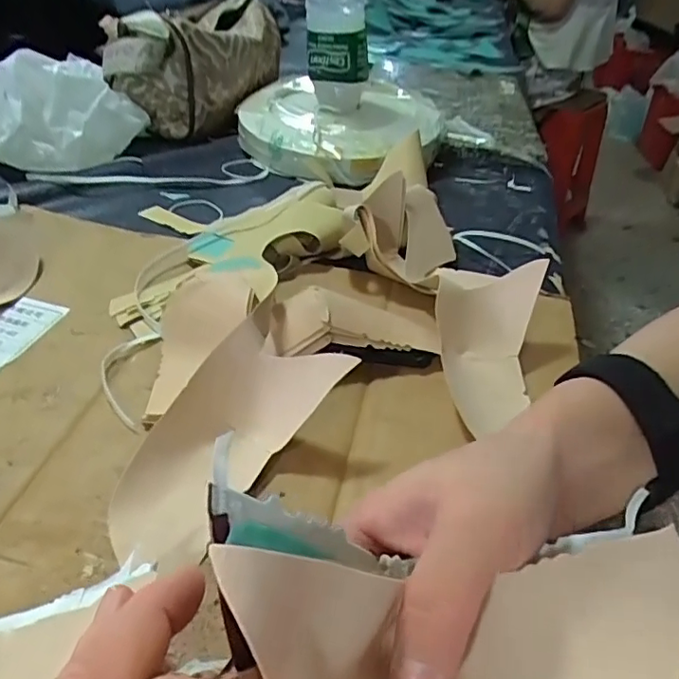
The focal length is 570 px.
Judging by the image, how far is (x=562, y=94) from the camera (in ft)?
5.965

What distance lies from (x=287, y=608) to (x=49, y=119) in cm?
57.1

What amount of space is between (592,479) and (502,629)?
0.077m

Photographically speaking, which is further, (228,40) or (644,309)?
(644,309)

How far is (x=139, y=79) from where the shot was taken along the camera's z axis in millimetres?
644

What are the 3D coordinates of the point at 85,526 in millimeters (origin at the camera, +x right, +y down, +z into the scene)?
(-127, 93, 286)

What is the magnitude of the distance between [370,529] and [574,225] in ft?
6.888

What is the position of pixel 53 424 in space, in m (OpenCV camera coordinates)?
(-0.166, 0.049, 0.332)

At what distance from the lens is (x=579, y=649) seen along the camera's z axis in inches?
6.75

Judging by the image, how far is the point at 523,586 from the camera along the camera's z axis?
0.178m

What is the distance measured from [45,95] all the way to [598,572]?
605mm

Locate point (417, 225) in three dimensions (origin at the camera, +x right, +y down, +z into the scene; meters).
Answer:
(0.067, -0.098, 0.492)

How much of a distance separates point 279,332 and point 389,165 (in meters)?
0.282

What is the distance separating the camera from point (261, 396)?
1.085 ft

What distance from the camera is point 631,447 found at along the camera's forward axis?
9.08 inches

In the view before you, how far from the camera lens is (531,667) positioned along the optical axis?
0.171 metres

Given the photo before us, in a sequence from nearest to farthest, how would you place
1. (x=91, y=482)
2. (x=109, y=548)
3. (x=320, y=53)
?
(x=109, y=548) < (x=91, y=482) < (x=320, y=53)

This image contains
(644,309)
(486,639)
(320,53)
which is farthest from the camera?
(644,309)

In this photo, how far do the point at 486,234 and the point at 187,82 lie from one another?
1.239 feet

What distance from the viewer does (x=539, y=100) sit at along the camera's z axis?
5.730 feet

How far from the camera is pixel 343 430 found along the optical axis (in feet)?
1.153

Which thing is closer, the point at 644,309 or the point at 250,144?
the point at 250,144

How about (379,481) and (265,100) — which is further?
(265,100)
